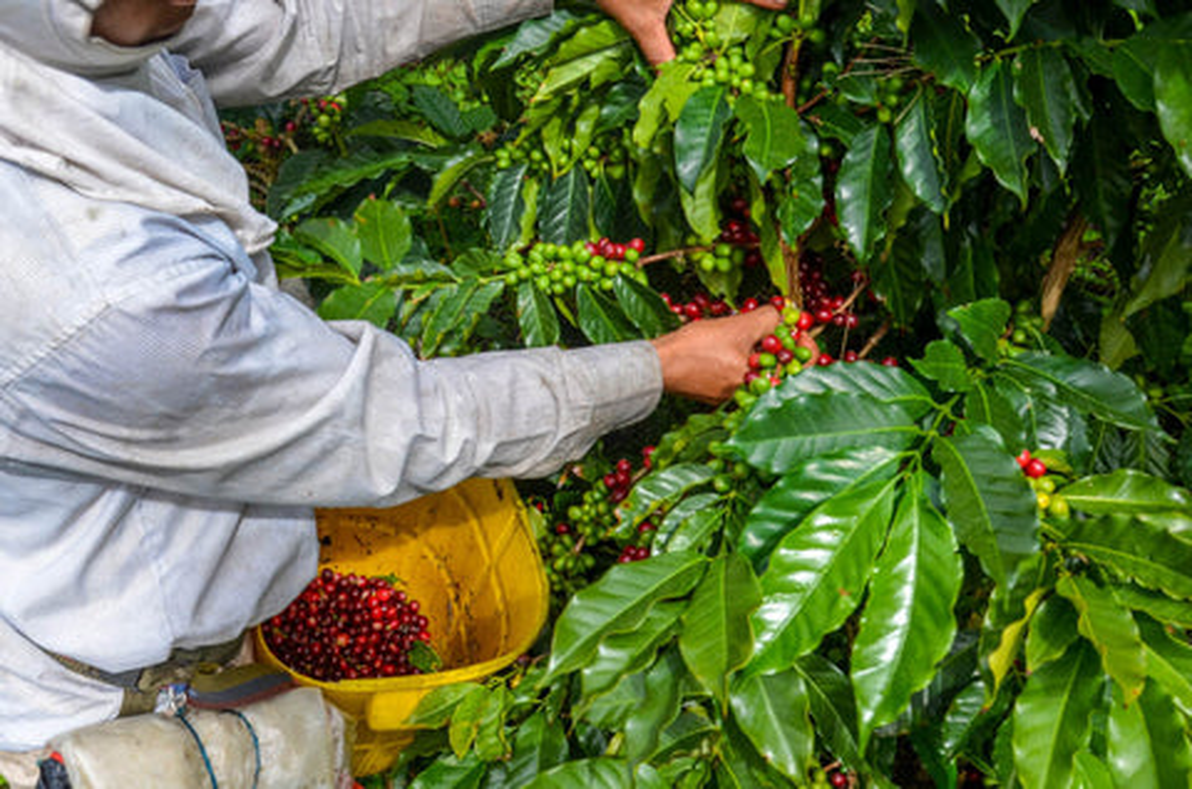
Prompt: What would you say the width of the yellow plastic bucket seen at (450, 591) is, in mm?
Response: 344

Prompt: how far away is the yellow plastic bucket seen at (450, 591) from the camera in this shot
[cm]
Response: 177

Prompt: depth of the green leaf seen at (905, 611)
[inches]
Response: 41

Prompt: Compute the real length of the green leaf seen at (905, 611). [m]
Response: 0.18

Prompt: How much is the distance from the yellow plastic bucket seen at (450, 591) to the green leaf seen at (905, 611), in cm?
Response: 82

